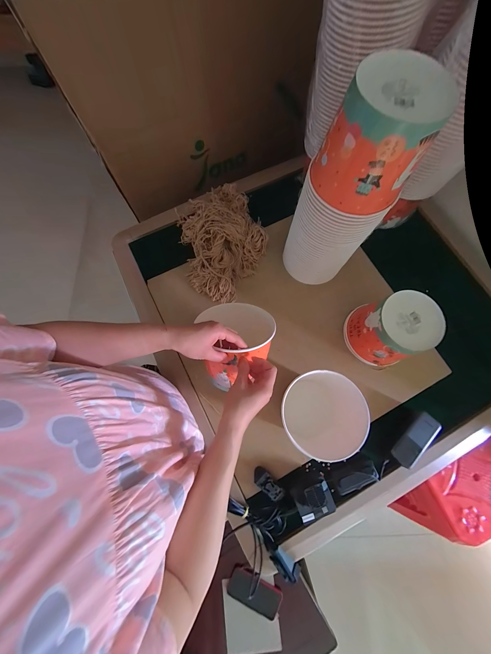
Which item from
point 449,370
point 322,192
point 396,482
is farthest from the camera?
point 449,370

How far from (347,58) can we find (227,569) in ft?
4.347

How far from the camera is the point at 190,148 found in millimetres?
682

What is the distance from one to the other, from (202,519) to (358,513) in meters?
0.408

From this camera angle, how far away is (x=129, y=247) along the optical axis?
27.37 inches

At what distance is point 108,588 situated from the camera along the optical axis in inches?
7.28

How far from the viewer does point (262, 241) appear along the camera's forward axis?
0.644 meters

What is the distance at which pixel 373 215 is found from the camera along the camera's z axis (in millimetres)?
403

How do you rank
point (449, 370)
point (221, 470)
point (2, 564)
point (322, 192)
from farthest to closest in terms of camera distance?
point (449, 370) → point (322, 192) → point (221, 470) → point (2, 564)

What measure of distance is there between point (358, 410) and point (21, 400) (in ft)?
1.921

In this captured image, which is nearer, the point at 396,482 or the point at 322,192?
the point at 322,192

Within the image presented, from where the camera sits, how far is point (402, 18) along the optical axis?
0.355 m

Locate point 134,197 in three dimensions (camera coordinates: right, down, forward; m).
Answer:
(-0.372, -0.433, 0.784)

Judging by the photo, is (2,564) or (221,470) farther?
(221,470)

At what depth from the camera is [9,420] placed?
0.192 meters

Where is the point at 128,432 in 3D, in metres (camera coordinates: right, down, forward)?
(-0.144, 0.130, 0.288)

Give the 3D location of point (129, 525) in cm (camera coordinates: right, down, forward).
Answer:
(-10.8, 18.5, 21.8)

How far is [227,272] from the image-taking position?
626mm

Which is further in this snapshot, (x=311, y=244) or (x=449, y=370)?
(x=449, y=370)

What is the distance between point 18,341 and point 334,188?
0.486m

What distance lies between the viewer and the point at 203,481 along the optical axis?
0.333 metres

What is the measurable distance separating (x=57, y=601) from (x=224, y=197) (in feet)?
2.569
